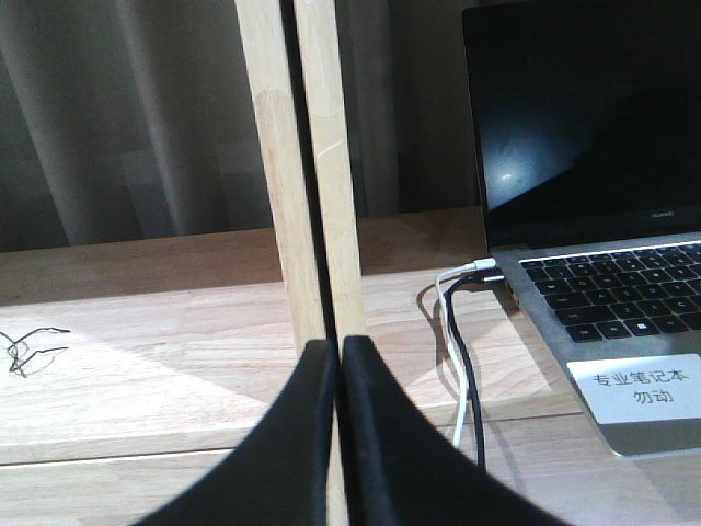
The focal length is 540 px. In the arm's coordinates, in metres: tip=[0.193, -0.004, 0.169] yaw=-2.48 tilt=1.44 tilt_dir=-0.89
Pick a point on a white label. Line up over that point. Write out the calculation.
White label: pixel (642, 389)
Spot straight below the gripper: below the picture
Offset right in the picture ≈ 0.158 m
Offset up in the picture ≈ 0.138 m
Picture right, in the arm's axes = (cos(yaw), sin(yaw)) = (cos(-2.48), sin(-2.48)) = (-0.789, -0.614)
Picture up, in the arm's axes = (-sin(yaw), cos(yaw)) = (0.614, -0.789)
Move = offset right * picture right + offset up * picture up = 0.158 * (-0.789, -0.614) + 0.138 * (0.614, -0.789) = (-0.040, -0.206) m
Goal = tip + move = (0.193, -0.004) + (-0.040, -0.206) = (0.153, -0.210) m
Distance to move = sqrt((-0.040)^2 + (-0.206)^2) = 0.210 m
Lined up to begin with (within 0.02 m)? 0.210 >= 0.02, so no
